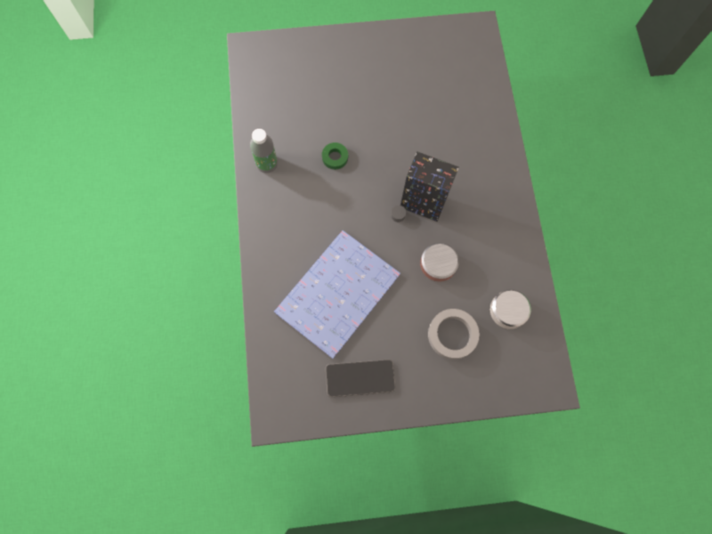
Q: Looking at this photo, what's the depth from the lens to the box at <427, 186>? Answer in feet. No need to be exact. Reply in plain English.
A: 4 ft.
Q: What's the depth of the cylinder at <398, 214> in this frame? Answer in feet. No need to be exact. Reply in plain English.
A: 5 ft from the camera.
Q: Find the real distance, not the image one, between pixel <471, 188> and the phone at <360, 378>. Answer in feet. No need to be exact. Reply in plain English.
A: The distance is about 2 ft.
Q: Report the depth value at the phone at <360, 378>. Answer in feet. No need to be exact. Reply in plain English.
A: Its depth is about 4 ft.
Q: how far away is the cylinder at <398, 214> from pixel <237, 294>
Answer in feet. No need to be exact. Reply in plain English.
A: Around 3 ft.
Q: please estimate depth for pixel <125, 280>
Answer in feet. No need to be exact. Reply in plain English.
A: It's roughly 7 ft from the lens.
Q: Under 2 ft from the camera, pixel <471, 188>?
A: no
